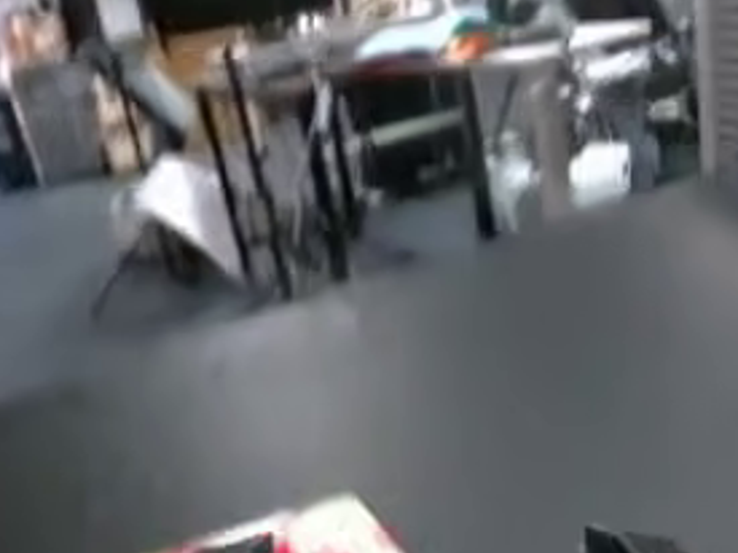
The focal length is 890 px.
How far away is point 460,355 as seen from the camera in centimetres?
53.9

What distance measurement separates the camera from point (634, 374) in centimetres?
47.7

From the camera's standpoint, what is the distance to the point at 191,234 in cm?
323.1

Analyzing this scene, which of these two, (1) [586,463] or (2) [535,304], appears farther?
(2) [535,304]

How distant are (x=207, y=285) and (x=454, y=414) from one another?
3009 mm

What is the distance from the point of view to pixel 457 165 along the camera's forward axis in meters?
4.26

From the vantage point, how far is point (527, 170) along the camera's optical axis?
301.5 cm

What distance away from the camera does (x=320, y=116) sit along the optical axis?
2235 millimetres

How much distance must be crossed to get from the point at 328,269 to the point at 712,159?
53.01 inches

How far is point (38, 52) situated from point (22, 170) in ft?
2.70

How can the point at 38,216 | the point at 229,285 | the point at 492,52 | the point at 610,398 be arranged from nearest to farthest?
the point at 610,398
the point at 492,52
the point at 229,285
the point at 38,216

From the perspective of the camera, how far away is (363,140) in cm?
422.8

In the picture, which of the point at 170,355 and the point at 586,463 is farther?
the point at 170,355

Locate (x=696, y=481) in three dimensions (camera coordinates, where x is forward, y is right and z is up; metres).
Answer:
(0.377, 0.144, -0.090)

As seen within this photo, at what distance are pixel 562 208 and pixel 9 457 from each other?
1591mm

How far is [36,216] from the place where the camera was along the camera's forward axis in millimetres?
5294

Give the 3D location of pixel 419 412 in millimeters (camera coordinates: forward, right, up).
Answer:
(484, 29, -75)

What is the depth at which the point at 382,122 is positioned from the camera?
13.888 ft

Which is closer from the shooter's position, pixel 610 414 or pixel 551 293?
pixel 610 414

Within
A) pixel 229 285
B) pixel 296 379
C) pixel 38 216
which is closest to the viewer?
pixel 296 379

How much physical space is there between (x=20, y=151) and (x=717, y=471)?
6553 millimetres

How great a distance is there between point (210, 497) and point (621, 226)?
0.41 meters

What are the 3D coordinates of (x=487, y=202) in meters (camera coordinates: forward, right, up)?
(2.627, 0.353, 0.214)
